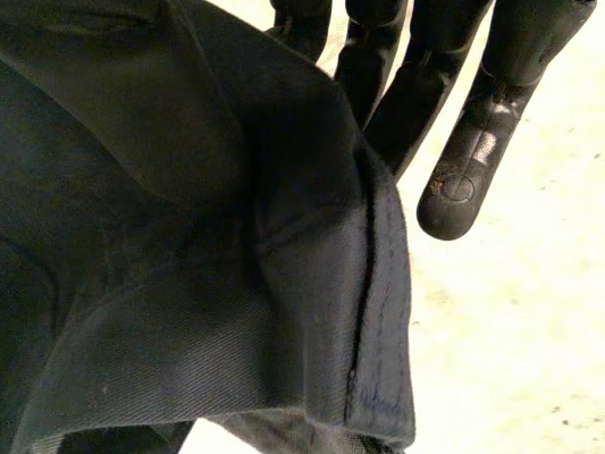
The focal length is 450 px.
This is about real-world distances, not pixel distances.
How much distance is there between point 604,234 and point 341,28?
47.8 centimetres

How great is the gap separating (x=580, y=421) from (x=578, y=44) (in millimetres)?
525

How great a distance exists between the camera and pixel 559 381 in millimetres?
636

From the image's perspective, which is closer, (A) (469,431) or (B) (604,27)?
(B) (604,27)

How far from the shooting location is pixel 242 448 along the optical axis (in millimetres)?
409

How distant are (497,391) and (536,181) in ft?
1.047

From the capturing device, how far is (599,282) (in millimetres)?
602

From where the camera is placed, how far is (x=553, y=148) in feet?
1.974

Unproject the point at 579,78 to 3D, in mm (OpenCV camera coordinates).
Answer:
(367, -196, 580)

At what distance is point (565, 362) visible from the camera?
630 millimetres

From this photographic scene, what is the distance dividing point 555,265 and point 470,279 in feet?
0.382

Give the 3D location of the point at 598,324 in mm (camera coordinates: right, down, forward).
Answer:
(411, 135, 608)

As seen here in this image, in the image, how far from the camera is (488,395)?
0.675 meters

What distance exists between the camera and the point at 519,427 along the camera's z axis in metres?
0.664

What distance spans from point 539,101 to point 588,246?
8.27 inches

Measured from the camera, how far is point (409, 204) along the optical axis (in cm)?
68.0

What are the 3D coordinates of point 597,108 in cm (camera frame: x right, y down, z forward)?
(38.9, -15.6, 57.7)

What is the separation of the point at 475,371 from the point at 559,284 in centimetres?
18.1

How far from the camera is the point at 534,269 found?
0.630m
